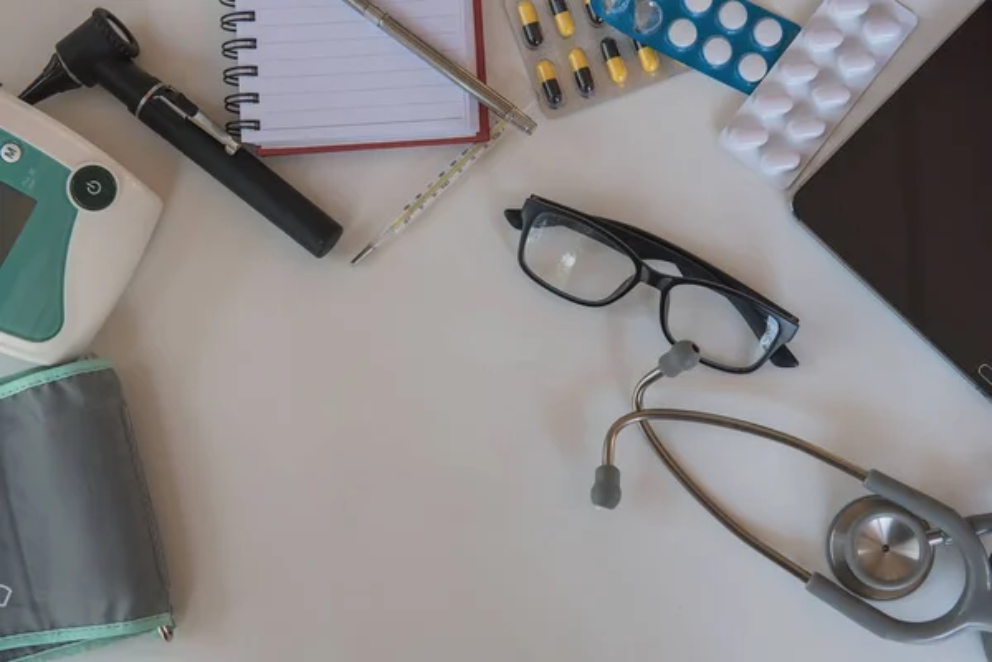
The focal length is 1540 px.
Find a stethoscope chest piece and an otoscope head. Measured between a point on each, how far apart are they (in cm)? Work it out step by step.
Stethoscope chest piece: at (878, 550), depth: about 67.1 cm
Otoscope head: at (83, 57), depth: about 68.3 cm
Offset across the image: about 41.2 cm
Depth offset = 68.3 - 67.1 = 1.2 cm
Straight-line distance = sqrt(offset across the image^2 + depth offset^2) = sqrt(41.2^2 + 1.2^2) = 41.2 cm
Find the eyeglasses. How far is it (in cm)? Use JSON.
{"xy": [625, 265], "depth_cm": 69.6}
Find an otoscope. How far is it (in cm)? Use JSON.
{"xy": [179, 124], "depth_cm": 68.7}
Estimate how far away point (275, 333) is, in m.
0.693
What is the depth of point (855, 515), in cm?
67.5
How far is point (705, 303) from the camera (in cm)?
69.7
